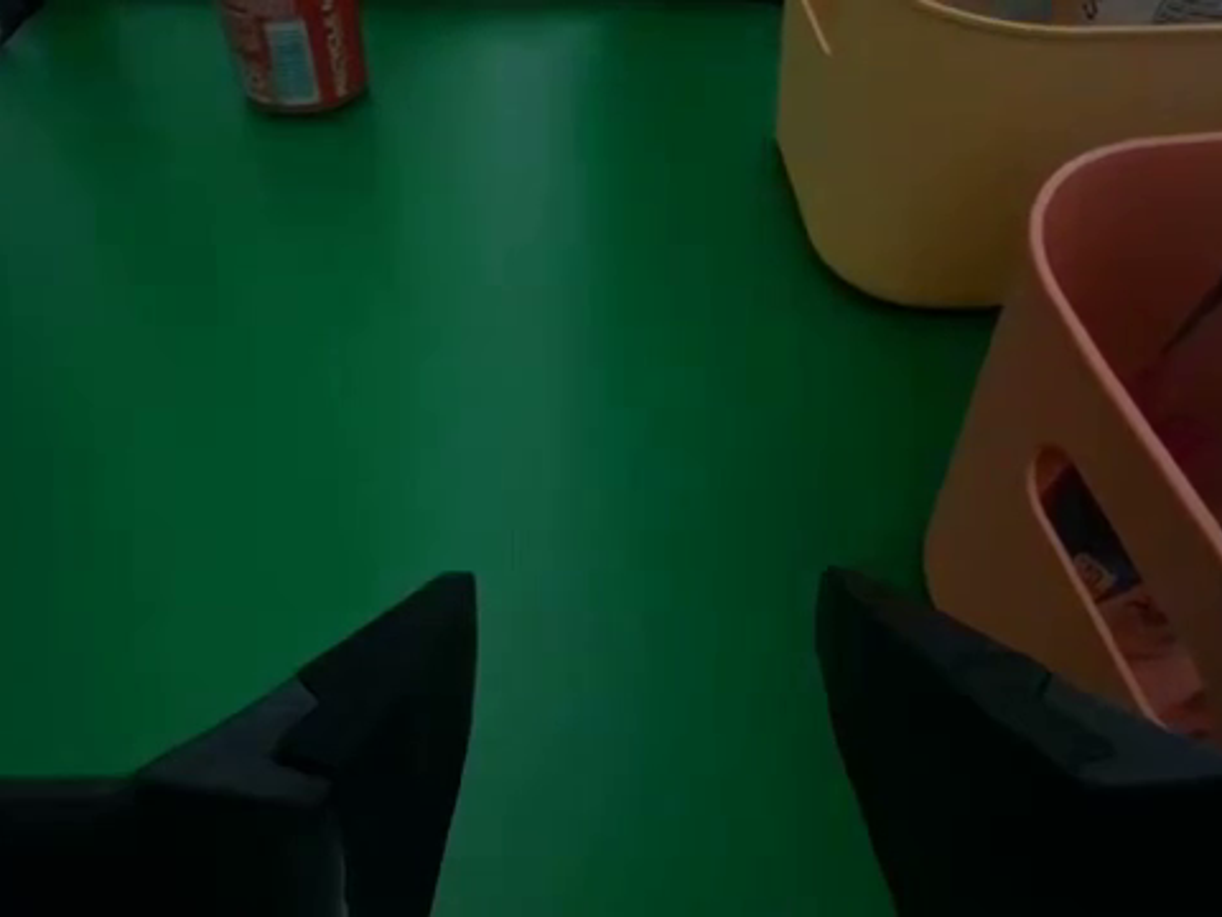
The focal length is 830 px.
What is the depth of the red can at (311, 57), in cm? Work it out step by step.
Physical size ≈ 5.9 cm
Opposite edges: (235, 57), (362, 57)
Size in the image = 362 - 235 = 127 px
Depth = focal length · physical size / size in the image = 830 · 5.9 / 127 = 38.6 cm
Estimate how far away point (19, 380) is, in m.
0.302
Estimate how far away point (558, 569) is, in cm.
25.5
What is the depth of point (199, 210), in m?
0.364
